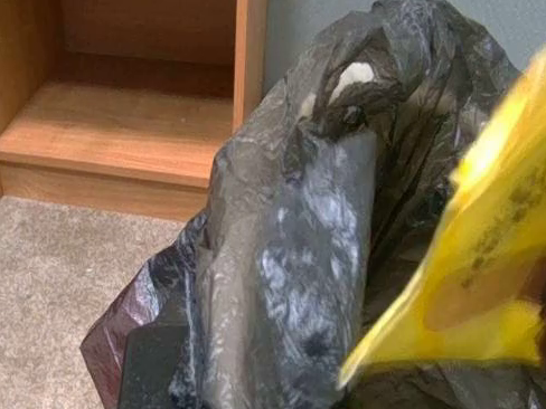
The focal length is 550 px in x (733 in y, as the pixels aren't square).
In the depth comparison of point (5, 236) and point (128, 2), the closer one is point (5, 236).
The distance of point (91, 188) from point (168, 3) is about 31.2cm.
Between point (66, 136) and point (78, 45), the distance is 24.6cm.
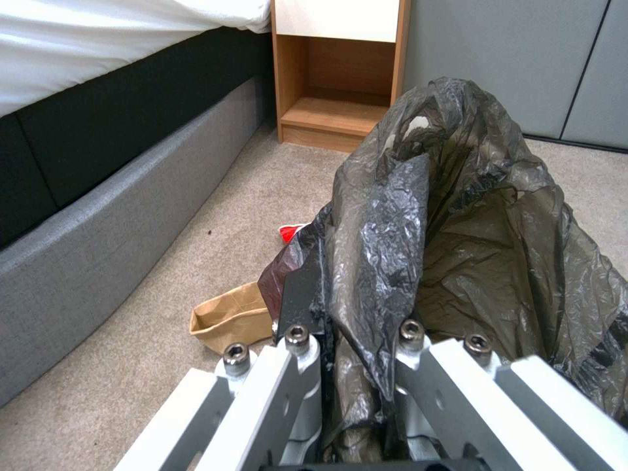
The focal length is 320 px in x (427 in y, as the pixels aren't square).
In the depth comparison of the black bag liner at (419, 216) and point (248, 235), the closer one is the black bag liner at (419, 216).
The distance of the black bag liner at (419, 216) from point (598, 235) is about 95.2cm.
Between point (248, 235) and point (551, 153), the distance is 101.5cm.
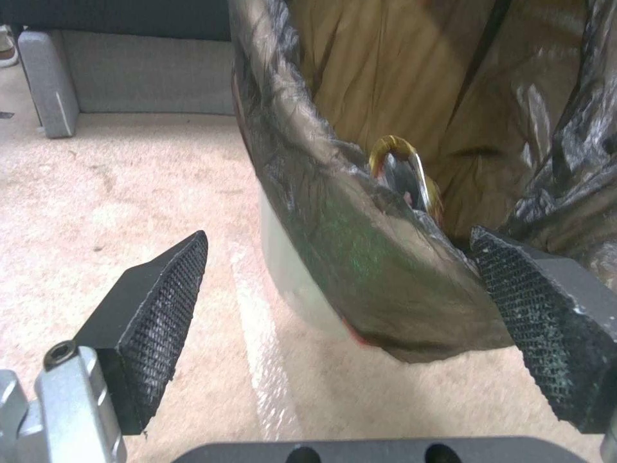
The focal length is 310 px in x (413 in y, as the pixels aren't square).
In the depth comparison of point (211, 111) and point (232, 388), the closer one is point (232, 388).
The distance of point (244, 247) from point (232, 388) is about 21.0cm.
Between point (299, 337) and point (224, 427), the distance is 13.4cm.
